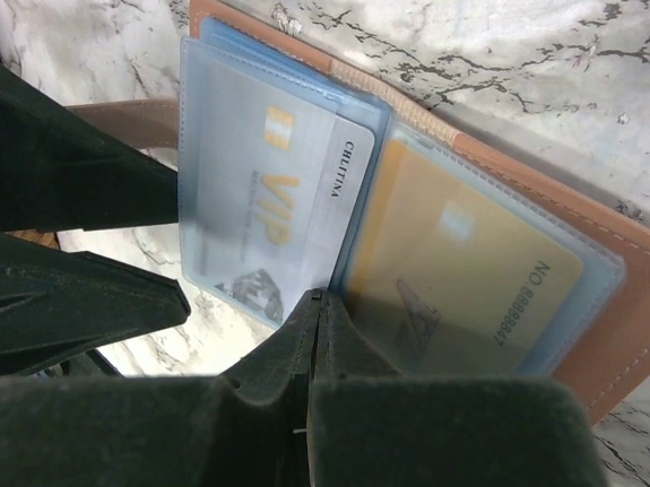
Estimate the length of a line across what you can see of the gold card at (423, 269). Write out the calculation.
Physical size ≈ 5.2 cm
Edges: (362, 230), (535, 341)
Size in pixels = sqrt((535 - 362)^2 + (341 - 230)^2) = 206 px
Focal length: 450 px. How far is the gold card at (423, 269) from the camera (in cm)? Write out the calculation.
Distance from the camera = focal length * physical size / size in pixels = 450 * 5.2 / 206 = 11.4 cm
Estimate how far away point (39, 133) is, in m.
0.137
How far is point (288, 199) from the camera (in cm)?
13.5
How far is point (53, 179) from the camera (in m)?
0.148
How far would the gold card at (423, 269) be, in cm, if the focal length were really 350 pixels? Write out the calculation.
Distance from the camera = focal length * physical size / size in pixels = 350 * 5.2 / 206 = 8.8 cm
